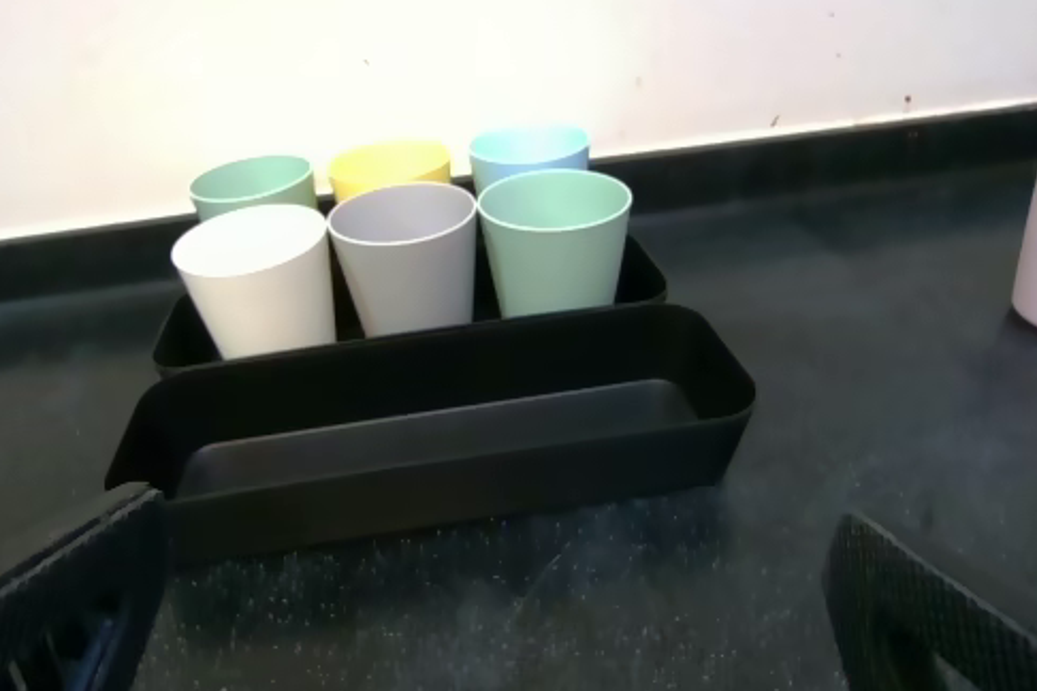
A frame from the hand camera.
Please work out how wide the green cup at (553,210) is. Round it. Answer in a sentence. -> My estimate is 0.07 m.
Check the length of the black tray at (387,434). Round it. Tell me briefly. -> Best guess, 0.27 m.
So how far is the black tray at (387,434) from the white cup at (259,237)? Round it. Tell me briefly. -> About 0.13 m.
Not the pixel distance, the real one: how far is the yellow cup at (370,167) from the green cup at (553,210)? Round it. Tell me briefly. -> Looks like 0.13 m.
